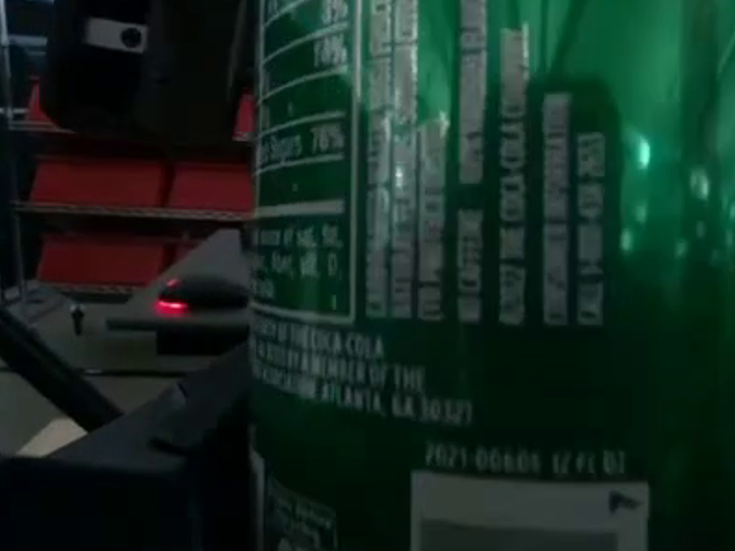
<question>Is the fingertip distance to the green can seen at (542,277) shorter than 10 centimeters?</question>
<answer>yes</answer>
